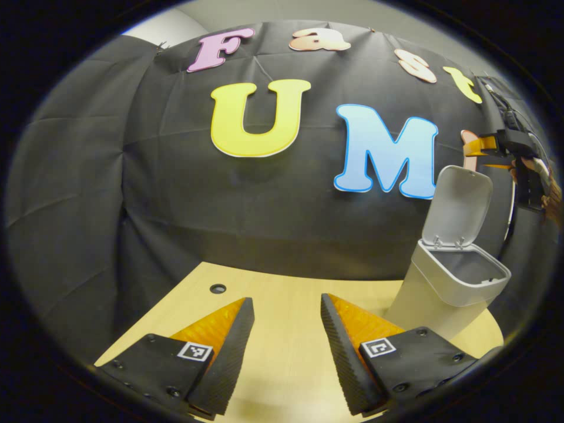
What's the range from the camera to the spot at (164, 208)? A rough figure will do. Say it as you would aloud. six hundred eighty-five millimetres
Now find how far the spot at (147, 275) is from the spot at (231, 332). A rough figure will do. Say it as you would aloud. one thousand sixty-three millimetres
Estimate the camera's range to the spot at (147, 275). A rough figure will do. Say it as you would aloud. seven hundred ninety-seven millimetres
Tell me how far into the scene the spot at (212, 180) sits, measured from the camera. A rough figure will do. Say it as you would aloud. six hundred seventeen millimetres
